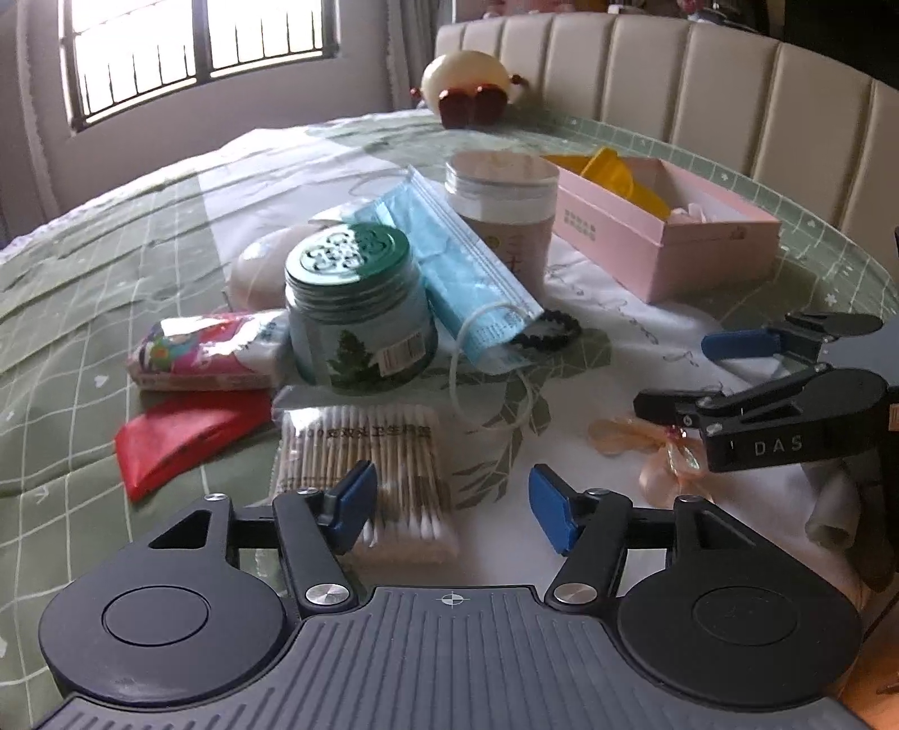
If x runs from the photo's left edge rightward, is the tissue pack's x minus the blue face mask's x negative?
Yes.

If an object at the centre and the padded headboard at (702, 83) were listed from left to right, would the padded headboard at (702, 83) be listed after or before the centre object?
After.

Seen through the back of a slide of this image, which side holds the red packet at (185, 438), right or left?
Right.

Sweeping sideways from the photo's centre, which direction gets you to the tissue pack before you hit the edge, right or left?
Left.

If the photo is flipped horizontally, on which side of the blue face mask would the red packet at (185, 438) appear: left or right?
Right.

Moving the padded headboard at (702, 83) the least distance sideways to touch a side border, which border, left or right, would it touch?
Right.

